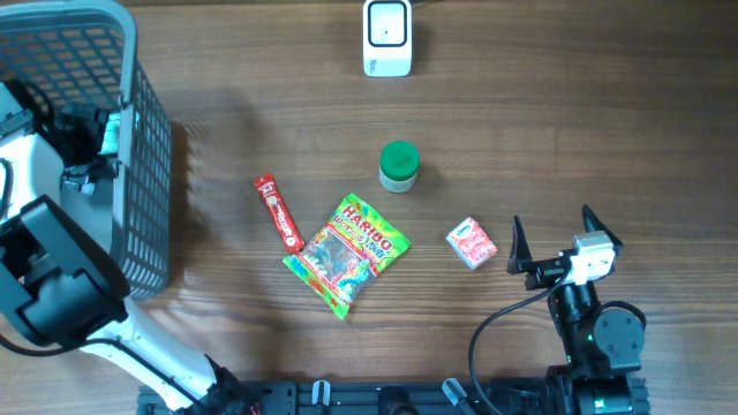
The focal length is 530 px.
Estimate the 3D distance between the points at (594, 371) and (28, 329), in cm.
59.9
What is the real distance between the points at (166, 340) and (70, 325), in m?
0.141
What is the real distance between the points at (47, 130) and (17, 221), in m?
0.205
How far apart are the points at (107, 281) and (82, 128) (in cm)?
41.0
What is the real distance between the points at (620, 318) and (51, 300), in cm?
59.1
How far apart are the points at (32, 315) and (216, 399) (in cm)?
26.8
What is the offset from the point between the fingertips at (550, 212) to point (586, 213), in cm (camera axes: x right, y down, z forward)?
4.8, 0.2, -0.4
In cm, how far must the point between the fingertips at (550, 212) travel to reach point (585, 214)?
4.9
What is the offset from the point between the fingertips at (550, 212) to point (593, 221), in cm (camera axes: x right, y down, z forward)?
5.0, 1.2, -2.3
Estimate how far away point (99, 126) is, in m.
0.812
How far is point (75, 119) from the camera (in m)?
0.807
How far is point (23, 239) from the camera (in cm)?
50.4
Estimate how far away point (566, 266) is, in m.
0.678
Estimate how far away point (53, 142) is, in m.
0.659
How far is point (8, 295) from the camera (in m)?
0.481
